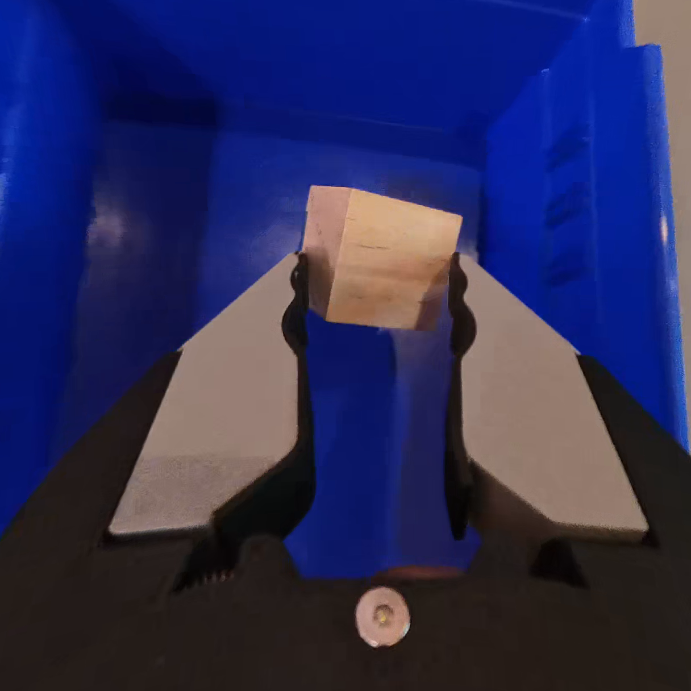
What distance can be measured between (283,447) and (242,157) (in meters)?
0.18

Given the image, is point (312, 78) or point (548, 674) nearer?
point (548, 674)

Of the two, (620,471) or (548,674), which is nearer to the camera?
(548,674)

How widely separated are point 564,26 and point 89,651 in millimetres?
211

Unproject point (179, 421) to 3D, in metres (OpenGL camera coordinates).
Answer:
(-0.027, -0.012, -0.082)

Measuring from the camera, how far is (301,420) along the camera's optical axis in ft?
0.26

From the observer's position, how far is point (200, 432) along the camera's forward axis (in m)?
0.08

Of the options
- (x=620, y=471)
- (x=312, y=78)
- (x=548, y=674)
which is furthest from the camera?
(x=312, y=78)

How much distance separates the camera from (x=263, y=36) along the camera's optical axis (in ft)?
0.57

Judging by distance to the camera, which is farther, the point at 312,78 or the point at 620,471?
the point at 312,78

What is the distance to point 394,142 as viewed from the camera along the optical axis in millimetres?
222

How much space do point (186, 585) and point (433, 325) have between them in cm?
10.5

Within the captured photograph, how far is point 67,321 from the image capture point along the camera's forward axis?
20.2cm

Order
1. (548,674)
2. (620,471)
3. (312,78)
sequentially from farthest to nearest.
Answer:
(312,78) > (620,471) > (548,674)

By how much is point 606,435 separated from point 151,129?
22.4 centimetres

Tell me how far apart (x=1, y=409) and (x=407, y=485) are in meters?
0.16

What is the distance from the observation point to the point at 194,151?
0.21 m

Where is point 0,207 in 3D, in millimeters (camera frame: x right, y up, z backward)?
(-112, 47, -157)

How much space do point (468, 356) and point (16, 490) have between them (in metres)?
0.18

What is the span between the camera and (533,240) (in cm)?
18.3

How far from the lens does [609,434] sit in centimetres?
7.4

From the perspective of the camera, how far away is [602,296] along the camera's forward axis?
146mm

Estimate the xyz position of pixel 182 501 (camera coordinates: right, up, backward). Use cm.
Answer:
(-2.2, -2.2, -7.0)
